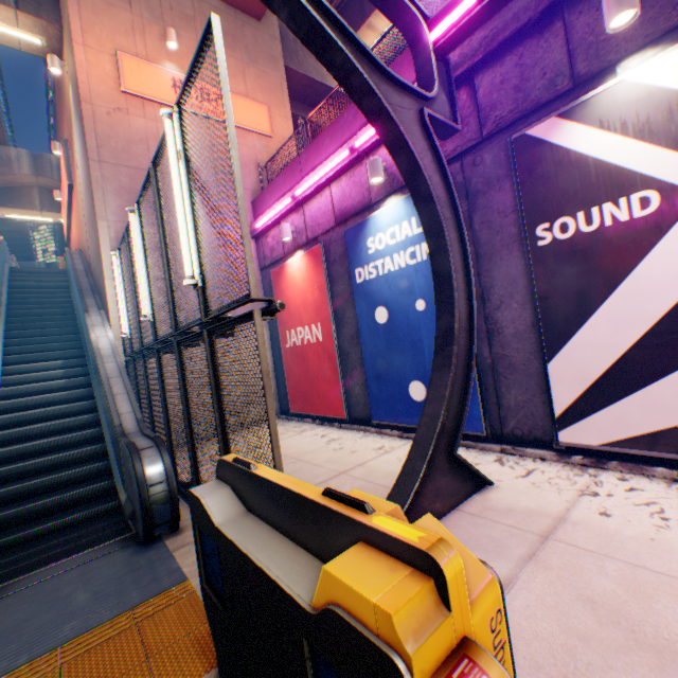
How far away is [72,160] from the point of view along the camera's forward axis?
12375 millimetres

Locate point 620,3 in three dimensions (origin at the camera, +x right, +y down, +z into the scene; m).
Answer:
(2.94, -3.50, 3.54)

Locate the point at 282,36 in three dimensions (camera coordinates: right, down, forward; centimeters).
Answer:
(-220, -1174, 1316)

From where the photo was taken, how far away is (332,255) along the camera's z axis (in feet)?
27.0

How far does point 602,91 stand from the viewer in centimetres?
396

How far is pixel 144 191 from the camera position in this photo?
529 centimetres

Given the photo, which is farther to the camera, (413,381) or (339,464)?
(413,381)

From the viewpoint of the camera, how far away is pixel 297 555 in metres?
1.54

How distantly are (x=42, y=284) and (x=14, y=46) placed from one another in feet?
23.6

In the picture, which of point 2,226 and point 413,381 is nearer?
point 413,381

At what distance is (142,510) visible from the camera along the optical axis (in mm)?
3900

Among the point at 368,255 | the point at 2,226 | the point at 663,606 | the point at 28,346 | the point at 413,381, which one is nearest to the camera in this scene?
the point at 663,606

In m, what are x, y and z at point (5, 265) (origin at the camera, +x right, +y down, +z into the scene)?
(-10.19, -2.25, 10.37)

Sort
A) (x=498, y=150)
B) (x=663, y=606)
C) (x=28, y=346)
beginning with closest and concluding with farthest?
1. (x=663, y=606)
2. (x=498, y=150)
3. (x=28, y=346)

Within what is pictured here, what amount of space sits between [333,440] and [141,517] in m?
4.09

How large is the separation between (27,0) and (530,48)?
13.5m

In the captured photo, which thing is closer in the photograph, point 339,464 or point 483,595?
point 483,595

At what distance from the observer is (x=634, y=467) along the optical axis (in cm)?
408

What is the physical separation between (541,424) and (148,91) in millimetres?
12409

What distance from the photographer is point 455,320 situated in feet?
13.8

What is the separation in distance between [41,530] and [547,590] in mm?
6115

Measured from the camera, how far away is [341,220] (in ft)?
25.6

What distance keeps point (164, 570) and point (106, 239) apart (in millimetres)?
8067
